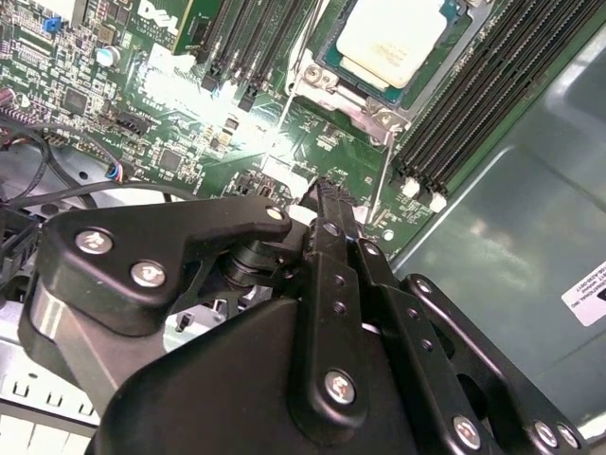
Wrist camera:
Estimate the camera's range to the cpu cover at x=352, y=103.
0.199m
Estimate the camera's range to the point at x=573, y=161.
0.170m
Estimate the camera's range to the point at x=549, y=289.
0.154m
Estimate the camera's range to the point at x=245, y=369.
0.065m
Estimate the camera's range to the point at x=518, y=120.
0.210m
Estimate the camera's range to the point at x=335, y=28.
0.184m
